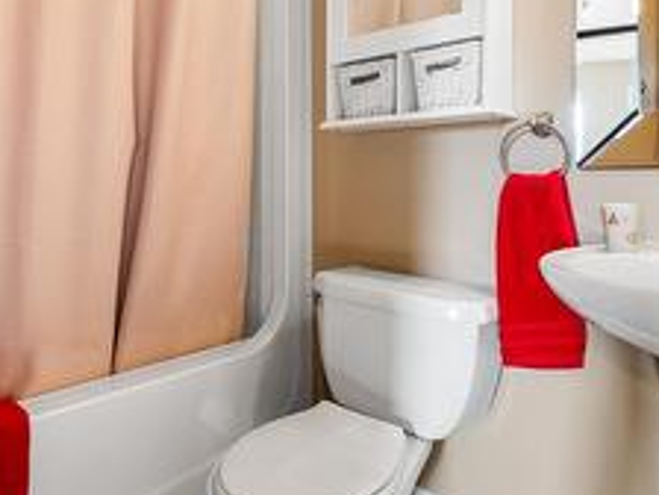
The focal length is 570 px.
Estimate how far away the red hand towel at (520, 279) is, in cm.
113.2
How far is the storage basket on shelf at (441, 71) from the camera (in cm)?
128.3
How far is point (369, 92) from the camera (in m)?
1.44
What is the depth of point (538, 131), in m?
1.24
